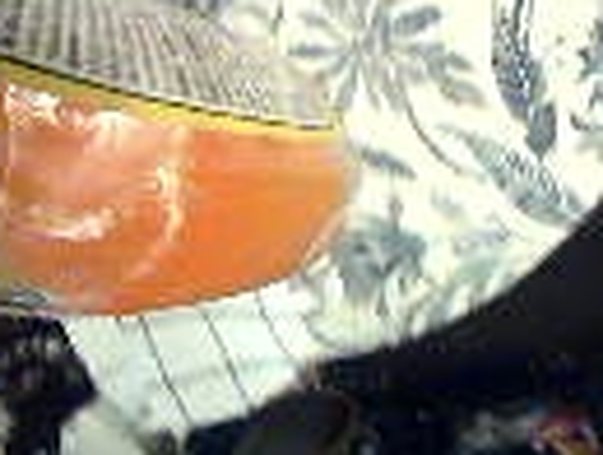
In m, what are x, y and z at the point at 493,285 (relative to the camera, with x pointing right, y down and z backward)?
(0.136, 0.051, -0.244)

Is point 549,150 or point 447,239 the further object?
point 447,239

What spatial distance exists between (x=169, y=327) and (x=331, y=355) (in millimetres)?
137

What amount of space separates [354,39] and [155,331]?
29.3 centimetres

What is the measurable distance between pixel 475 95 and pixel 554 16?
7.4 centimetres

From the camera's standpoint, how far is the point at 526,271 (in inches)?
9.16

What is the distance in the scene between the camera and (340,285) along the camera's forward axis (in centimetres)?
28.1

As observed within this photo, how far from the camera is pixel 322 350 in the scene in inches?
12.55

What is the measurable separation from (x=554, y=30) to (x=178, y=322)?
356mm

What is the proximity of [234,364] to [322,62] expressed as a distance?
253mm

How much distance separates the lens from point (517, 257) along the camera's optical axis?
0.23 m

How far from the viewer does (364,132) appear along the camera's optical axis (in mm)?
225

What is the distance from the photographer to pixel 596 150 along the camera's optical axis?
0.592 ft

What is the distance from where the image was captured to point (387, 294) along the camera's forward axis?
27.3 centimetres

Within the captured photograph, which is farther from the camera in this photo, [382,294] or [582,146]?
[382,294]

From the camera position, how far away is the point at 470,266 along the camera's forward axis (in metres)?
0.24

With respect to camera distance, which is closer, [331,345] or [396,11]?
[396,11]

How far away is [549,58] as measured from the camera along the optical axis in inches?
6.50

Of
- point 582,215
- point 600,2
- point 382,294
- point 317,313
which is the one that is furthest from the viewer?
point 317,313

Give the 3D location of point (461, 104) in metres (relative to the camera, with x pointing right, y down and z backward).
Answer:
(0.101, -0.072, -0.197)

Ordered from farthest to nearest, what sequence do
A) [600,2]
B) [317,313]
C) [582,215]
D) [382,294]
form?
[317,313] → [382,294] → [582,215] → [600,2]

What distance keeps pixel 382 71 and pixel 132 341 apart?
0.32m

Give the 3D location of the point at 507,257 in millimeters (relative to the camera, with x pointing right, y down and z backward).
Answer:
(142, 31, -231)
